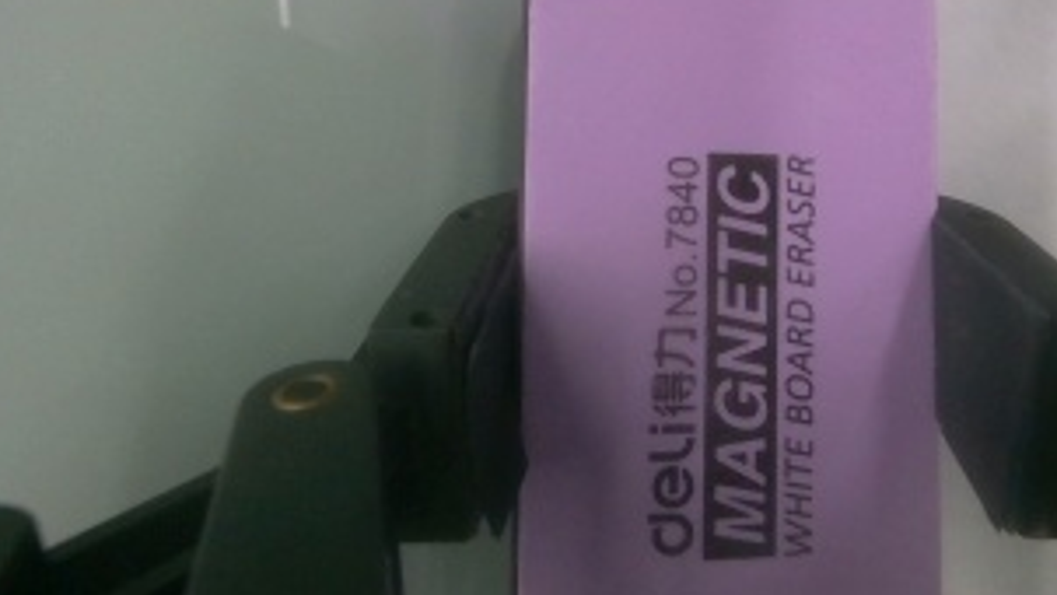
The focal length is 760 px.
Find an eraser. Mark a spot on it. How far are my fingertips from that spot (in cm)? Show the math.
Where the fingertips would meet: at (709, 253), depth ≈ 11.4 cm
Eraser: at (729, 491), depth ≈ 7.6 cm
Forward = object depth - fingertip depth = 7.6 - 11.4 = -3.8 cm
Right of the fingertips ≈ -0.1 cm
Down from the fingertips ≈ 2.2 cm
Distance = √(forward² + right² + down²) = √((-3.8)² + (-0.1)² + 2.2²) = 4.4 cm
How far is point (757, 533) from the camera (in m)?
0.076
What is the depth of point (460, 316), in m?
0.068
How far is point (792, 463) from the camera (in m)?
0.078
